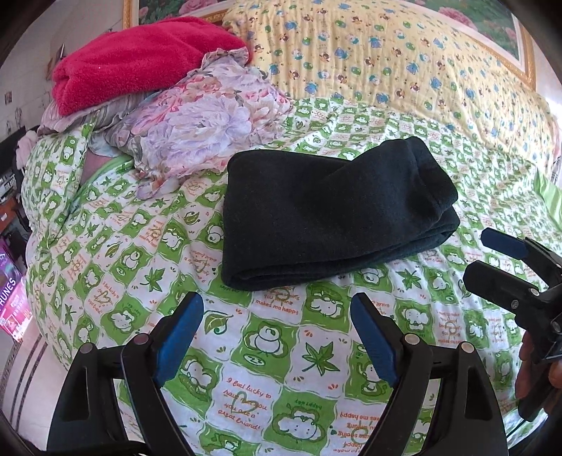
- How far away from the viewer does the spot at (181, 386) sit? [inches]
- 4.4 in
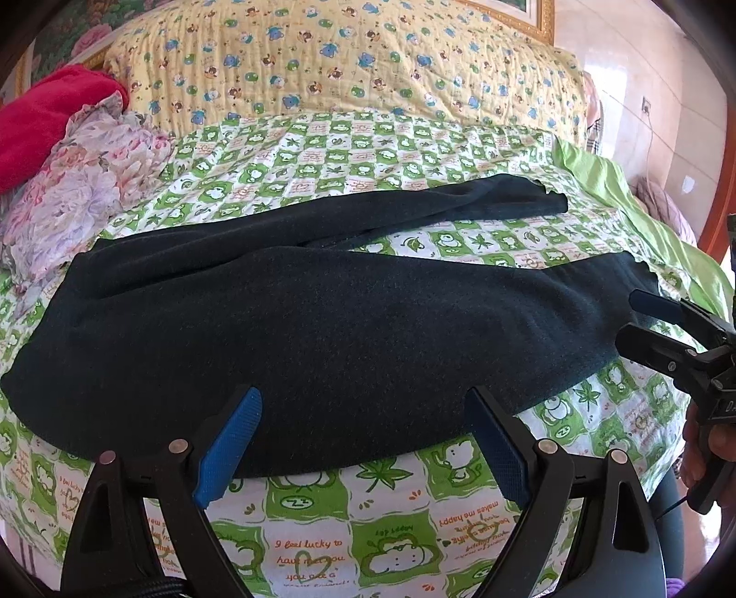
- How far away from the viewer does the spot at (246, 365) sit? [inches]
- 5.9 in
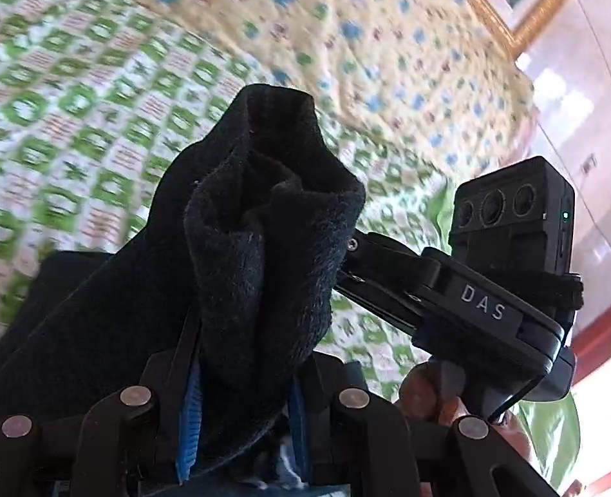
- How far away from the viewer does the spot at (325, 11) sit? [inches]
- 21.2 in
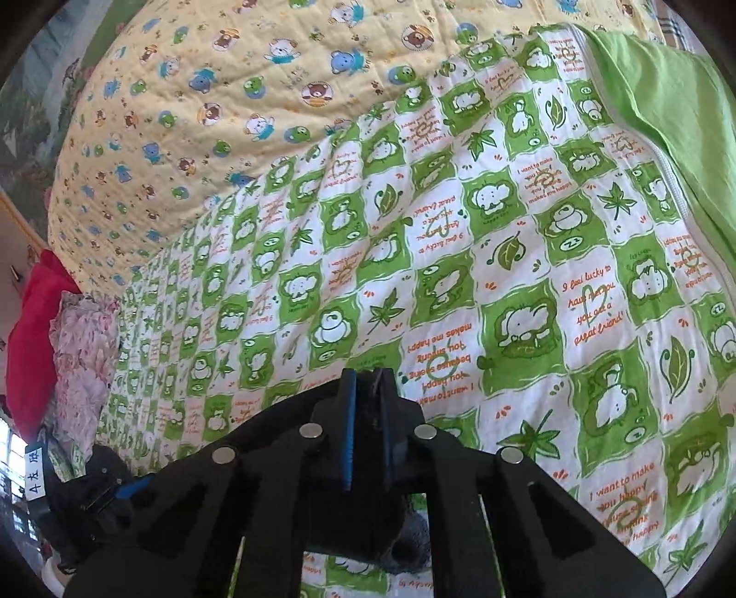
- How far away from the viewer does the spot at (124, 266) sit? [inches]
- 16.8 in
